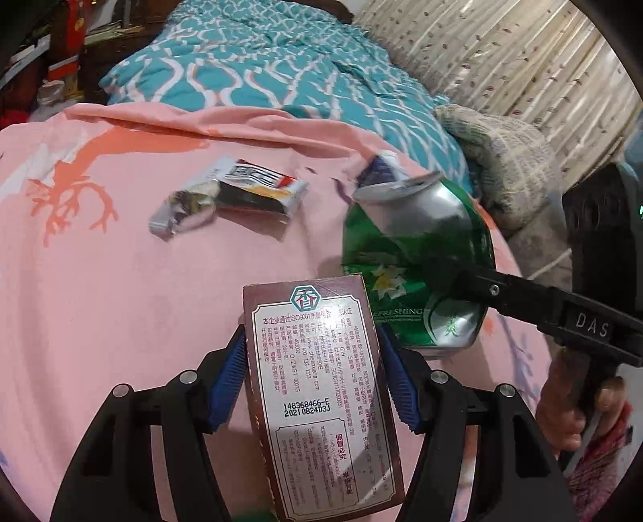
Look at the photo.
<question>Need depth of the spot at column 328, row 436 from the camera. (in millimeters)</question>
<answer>85 mm</answer>
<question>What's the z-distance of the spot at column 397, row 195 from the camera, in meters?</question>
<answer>0.125 m</answer>
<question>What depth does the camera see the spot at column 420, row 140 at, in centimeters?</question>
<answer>45.9 cm</answer>
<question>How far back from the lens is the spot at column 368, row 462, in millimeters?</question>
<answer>80 mm</answer>
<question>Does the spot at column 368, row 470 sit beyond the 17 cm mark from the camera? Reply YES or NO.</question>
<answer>NO</answer>
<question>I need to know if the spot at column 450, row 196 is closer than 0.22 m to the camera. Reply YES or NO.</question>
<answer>YES</answer>
